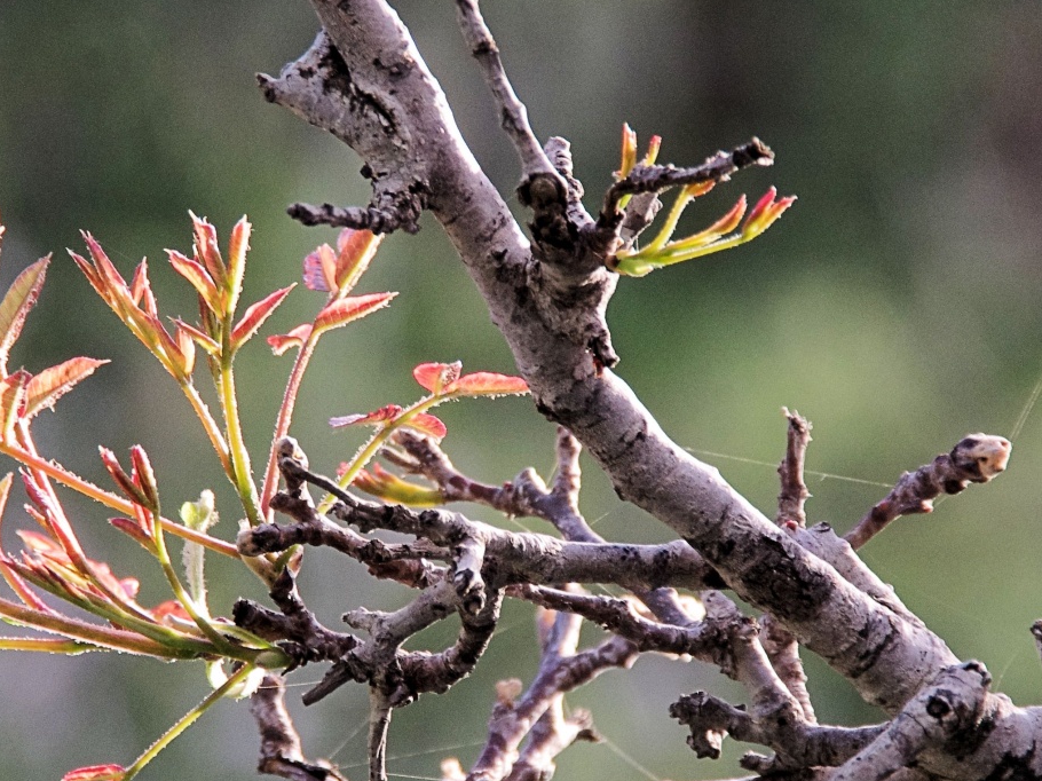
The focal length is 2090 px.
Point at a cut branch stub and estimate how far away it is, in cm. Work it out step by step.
Pixel: (937, 482)
Opposite edges: (846, 537), (1007, 440)
Span in pixels = sqrt((1007 - 846)^2 + (537 - 440)^2) = 188 px
Real span: about 2.1 cm
Depth = focal length * real span / span in pixels = 2090 * 2.1 / 188 = 23.3 cm
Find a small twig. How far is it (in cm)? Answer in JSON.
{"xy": [474, 20], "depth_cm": 18.8}
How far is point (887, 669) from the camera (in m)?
0.221
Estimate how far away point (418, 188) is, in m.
0.199
